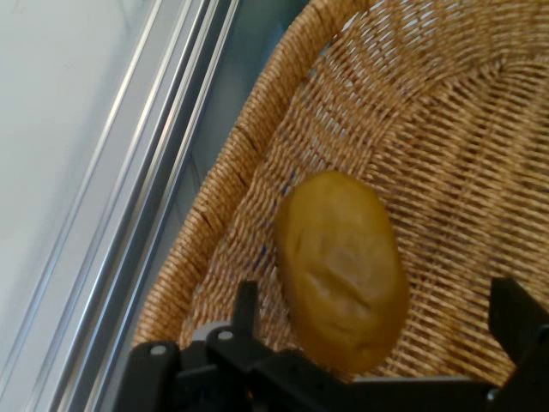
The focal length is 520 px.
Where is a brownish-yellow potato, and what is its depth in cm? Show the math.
Position in the image: (343, 270)
Edge pixels: (312, 174), (369, 370)
Size in the image = sqrt((369 - 312)**2 + (370 - 174)**2) = 204 px
Physical size ~ 8.9 cm
Depth = focal length * physical size / size in the image = 520 * 8.9 / 204 = 22.7 cm
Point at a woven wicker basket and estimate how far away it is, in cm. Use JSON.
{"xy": [446, 129], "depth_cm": 28.2}
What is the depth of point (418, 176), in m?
0.276
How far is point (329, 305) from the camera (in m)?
0.215
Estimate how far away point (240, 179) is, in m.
0.246
